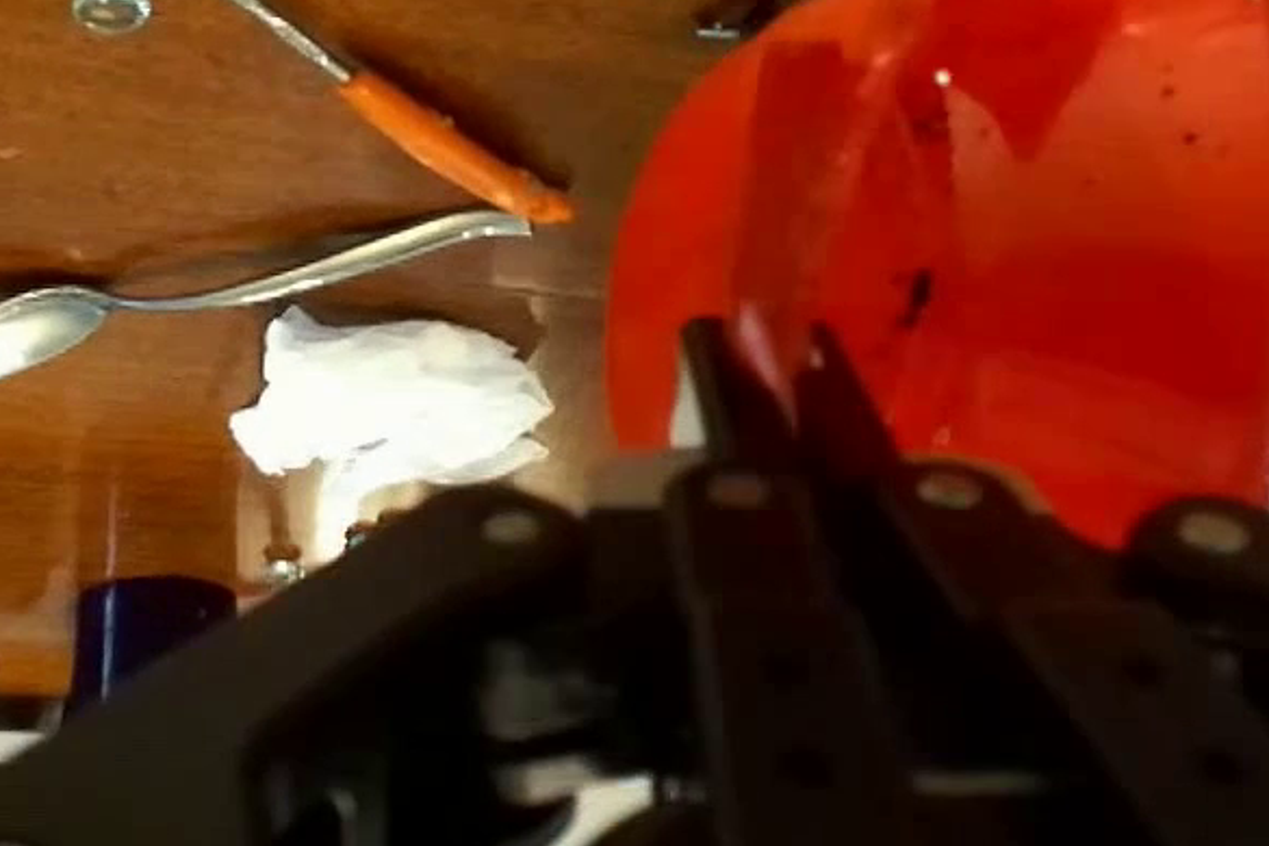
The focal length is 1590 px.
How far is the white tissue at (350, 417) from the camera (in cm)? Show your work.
True size ≈ 10.9 cm
Edge pixels: (249, 408), (530, 433)
Apparent size = √((530 - 249)² + (433 - 408)²) = 282 px
Distance from the camera = focal length · true size / apparent size = 1590 · 10.9 / 282 = 61.5 cm
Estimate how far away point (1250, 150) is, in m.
0.20
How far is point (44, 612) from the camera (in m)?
0.83
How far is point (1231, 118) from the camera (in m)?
0.20
